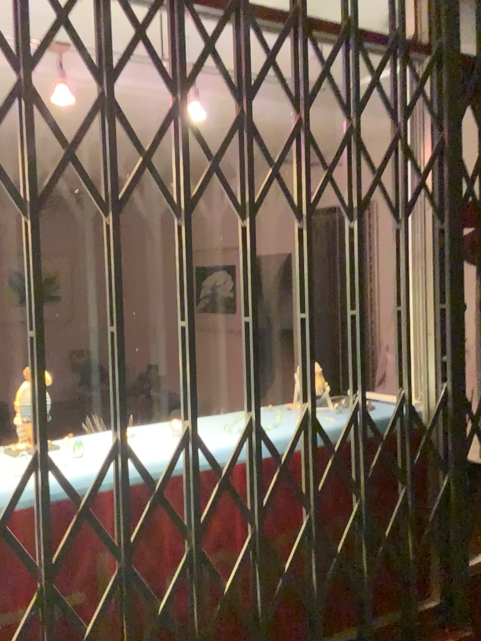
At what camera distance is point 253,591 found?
5.07 feet

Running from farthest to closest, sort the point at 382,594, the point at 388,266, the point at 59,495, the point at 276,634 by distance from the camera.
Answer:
the point at 388,266
the point at 382,594
the point at 276,634
the point at 59,495

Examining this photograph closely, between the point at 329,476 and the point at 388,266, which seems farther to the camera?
the point at 388,266

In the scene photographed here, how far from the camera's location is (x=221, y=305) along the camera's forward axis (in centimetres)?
423

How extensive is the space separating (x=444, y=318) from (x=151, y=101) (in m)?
1.18

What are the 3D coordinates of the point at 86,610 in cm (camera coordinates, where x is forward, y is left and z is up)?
(132, 29, -55)

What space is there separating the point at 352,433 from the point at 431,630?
0.55 metres

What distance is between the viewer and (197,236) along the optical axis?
13.7 ft

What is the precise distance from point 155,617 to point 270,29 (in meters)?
1.39

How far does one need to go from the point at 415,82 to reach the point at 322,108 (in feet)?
2.57

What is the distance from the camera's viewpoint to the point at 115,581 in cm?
131

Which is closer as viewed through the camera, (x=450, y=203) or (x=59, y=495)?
(x=59, y=495)

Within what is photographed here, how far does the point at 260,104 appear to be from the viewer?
2.55m

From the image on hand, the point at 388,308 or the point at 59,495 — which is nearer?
the point at 59,495

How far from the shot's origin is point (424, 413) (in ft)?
6.09

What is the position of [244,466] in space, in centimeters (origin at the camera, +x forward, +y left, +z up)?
(152, -1, -31)

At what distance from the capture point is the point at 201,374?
13.7ft

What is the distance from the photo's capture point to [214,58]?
1.47 m

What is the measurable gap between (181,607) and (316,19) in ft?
4.70

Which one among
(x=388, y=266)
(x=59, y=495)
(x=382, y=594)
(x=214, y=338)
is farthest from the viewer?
(x=214, y=338)

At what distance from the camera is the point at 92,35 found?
1.38 m

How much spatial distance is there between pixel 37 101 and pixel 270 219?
2648 millimetres

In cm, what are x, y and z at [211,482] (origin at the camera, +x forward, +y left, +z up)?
(145, 6, -33)
